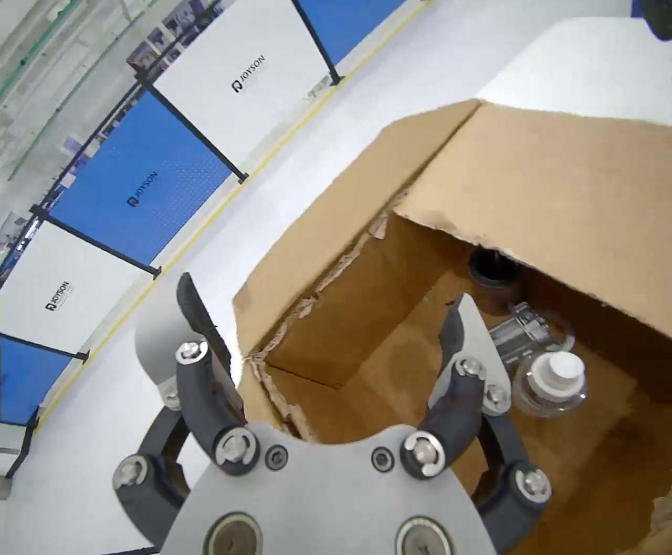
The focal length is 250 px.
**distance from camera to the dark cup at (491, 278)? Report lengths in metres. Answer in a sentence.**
That's 0.24 metres.

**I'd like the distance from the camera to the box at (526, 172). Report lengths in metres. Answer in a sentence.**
I'd say 0.16 metres.

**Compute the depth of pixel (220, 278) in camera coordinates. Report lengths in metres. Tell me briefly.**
About 1.94 metres.

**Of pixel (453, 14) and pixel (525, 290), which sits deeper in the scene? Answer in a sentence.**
Pixel (453, 14) is more distant.

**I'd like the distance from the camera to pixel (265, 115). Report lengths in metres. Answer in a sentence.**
I'd say 2.49 metres.

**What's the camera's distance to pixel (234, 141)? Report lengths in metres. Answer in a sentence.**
It's about 2.48 metres away.

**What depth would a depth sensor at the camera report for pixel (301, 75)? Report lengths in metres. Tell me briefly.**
Roughly 2.45 metres from the viewpoint.

